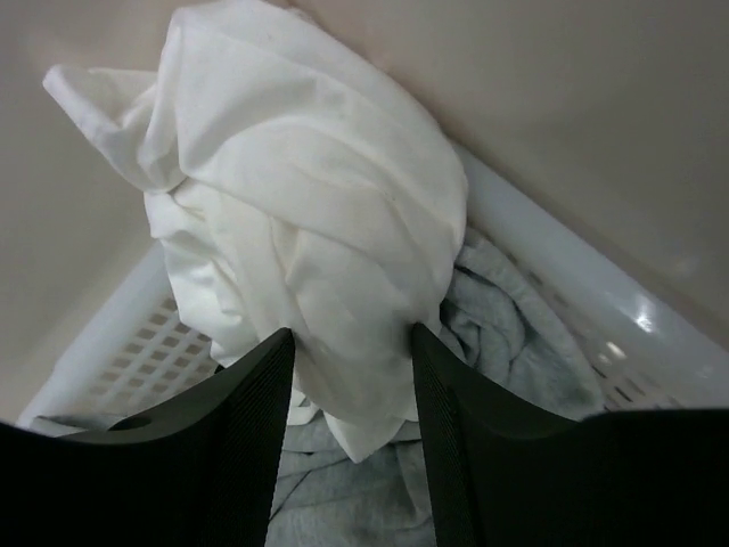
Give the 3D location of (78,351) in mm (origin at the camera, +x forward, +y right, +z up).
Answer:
(211, -138, -35)

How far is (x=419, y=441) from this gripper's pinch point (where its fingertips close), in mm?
64

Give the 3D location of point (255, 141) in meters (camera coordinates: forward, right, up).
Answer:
(0.129, -0.032, 0.039)

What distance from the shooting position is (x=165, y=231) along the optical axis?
155 millimetres

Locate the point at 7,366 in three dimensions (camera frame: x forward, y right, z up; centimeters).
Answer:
(20.3, -16.5, -4.1)

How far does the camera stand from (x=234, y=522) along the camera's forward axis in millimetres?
85

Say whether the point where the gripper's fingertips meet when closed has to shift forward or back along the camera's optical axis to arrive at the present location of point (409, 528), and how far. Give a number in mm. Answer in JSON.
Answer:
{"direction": "forward", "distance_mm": 22}

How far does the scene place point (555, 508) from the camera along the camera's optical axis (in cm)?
4.5

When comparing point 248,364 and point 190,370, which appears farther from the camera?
point 190,370

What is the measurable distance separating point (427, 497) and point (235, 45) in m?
0.170

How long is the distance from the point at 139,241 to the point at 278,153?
0.110m

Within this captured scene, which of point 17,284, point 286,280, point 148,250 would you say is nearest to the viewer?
point 286,280

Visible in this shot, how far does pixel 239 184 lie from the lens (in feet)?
0.425

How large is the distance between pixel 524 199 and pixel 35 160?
16.1 centimetres

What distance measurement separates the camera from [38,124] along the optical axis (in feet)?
0.471

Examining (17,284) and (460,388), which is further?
(17,284)

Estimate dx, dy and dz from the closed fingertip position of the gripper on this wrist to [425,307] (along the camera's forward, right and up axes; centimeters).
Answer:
(-1.3, 2.3, 1.0)

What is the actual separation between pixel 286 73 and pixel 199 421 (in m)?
0.093

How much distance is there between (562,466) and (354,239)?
87 mm

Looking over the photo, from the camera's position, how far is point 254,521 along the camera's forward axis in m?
0.099

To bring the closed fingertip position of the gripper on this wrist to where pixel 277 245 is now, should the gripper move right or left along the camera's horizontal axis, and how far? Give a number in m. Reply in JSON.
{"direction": "left", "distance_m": 0.021}

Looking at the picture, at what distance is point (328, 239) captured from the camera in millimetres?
124

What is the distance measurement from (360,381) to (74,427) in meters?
0.157

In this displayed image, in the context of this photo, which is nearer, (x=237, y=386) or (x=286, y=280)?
(x=237, y=386)

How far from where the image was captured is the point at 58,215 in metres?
0.169

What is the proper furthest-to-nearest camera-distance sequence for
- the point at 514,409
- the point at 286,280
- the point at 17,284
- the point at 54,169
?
the point at 17,284 → the point at 54,169 → the point at 286,280 → the point at 514,409

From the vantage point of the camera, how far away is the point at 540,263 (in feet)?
0.421
